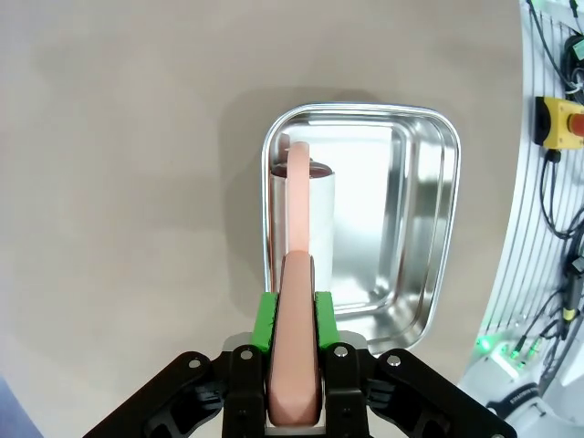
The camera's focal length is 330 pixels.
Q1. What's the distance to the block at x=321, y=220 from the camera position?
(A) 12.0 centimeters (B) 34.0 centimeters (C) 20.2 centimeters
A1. (C) 20.2 centimeters

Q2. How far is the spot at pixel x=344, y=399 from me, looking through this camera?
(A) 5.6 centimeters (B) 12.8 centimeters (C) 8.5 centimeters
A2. (C) 8.5 centimeters

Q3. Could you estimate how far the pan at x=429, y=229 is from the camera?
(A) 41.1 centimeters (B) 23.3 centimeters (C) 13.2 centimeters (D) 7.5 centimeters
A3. (B) 23.3 centimeters

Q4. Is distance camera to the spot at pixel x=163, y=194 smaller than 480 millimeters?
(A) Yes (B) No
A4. (A) Yes

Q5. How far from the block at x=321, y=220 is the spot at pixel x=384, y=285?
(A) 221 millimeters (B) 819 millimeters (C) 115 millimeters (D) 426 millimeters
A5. (C) 115 millimeters

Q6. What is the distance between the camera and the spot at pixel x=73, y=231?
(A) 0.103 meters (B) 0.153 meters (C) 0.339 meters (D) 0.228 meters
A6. (D) 0.228 meters

